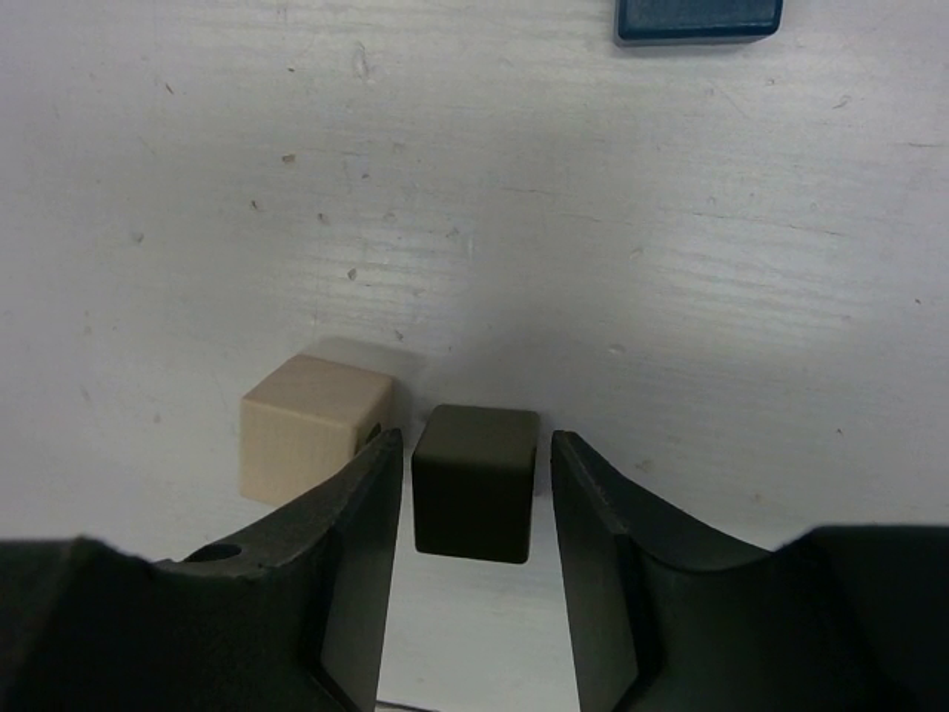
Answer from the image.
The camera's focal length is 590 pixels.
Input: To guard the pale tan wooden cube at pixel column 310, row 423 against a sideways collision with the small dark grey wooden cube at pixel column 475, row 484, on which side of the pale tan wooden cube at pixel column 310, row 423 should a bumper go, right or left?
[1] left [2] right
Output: 2
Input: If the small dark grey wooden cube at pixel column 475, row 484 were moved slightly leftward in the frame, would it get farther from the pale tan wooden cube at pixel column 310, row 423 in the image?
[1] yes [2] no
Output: 2
